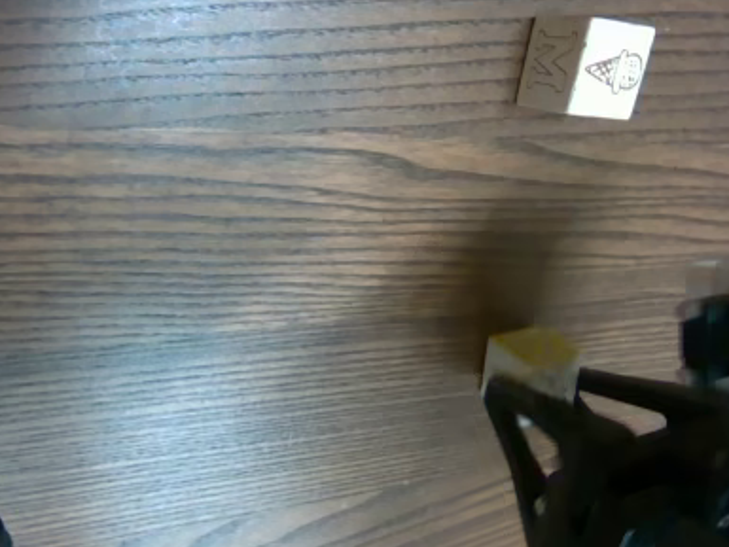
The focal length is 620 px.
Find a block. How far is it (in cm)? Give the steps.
Pixel: (589, 50)
Edges: (527, 54), (642, 77)
Apparent size = √((642 - 527)² + (77 - 54)²) = 117 px
Physical size ≈ 4.0 cm
Distance from the camera = focal length × physical size / apparent size = 620 × 4.0 / 117 = 21.2 cm
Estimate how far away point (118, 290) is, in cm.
20.7
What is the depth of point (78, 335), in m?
0.21
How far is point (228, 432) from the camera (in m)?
0.25
